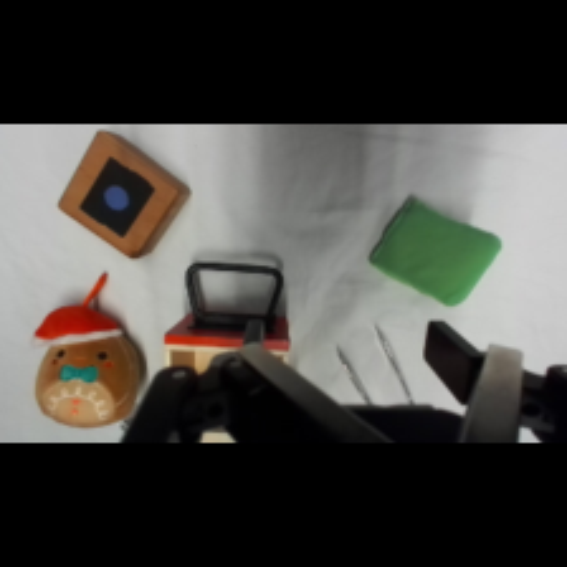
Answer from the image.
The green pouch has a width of 3in.
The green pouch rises 3in from the work surface.
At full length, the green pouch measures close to 4in.
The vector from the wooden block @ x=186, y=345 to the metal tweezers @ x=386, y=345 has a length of 10in.
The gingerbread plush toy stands 3in high.
